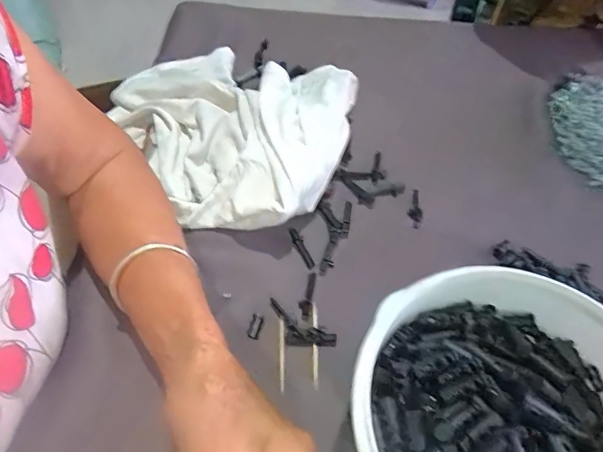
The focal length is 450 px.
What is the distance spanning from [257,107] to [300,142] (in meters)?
0.056

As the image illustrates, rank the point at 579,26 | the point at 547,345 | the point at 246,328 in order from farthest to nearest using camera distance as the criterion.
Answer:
the point at 579,26, the point at 246,328, the point at 547,345

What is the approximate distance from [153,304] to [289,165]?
141mm

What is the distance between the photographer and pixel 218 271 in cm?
33.6

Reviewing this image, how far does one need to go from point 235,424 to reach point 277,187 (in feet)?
0.560

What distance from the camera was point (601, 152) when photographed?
1.319ft

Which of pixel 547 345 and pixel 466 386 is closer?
pixel 466 386

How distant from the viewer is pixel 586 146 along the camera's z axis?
1.336 ft

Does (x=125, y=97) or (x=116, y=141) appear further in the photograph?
(x=125, y=97)

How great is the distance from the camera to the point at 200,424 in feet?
0.724

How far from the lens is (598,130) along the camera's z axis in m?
0.413

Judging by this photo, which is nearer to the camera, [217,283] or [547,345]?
[547,345]

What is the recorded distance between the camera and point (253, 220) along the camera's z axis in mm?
349

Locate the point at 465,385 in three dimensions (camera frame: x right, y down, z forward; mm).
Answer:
(85, 83, 229)

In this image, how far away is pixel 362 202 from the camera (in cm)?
38.3

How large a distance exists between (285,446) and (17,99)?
0.745ft

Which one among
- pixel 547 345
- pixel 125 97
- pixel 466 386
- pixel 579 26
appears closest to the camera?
pixel 466 386

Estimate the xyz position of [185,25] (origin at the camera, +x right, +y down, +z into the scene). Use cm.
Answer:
(-13.6, -23.5, 54.0)

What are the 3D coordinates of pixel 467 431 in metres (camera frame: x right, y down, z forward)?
(0.081, 0.101, 0.215)

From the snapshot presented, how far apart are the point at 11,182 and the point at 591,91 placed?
488 millimetres

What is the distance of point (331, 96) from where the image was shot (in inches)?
15.76

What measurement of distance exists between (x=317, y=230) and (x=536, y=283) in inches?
6.50

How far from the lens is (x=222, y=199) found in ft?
1.155
